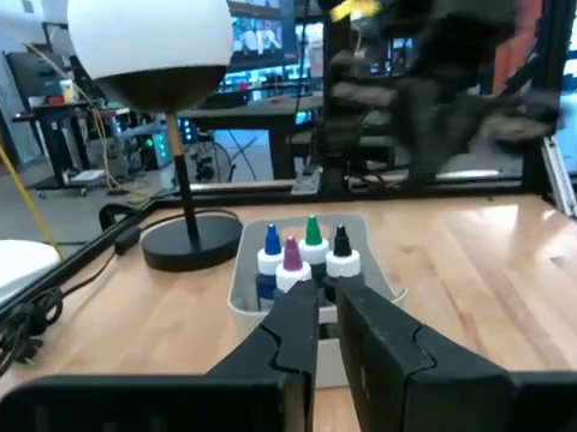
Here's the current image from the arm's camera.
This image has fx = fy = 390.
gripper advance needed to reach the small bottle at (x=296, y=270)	17 cm
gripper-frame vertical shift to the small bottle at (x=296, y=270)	8 cm down
